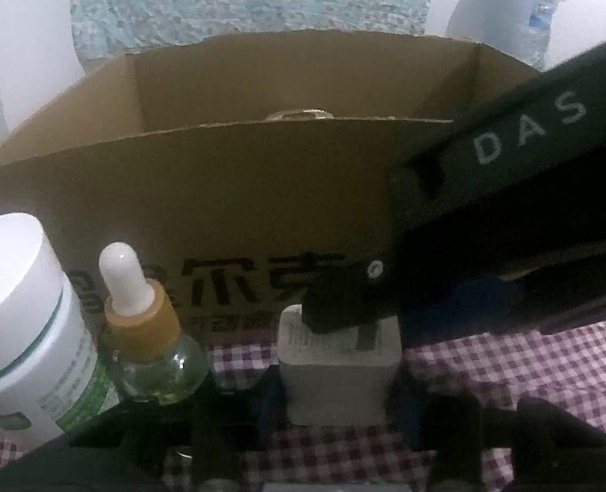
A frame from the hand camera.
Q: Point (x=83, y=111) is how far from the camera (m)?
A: Maybe 0.211 meters.
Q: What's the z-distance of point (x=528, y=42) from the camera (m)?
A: 1.089 meters from the camera.
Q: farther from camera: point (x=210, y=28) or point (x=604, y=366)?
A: Point (x=210, y=28) is the farther one.
